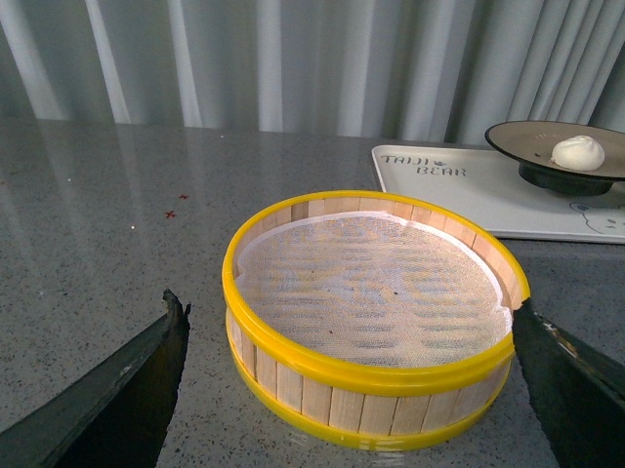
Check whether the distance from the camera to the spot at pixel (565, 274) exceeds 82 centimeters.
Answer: no
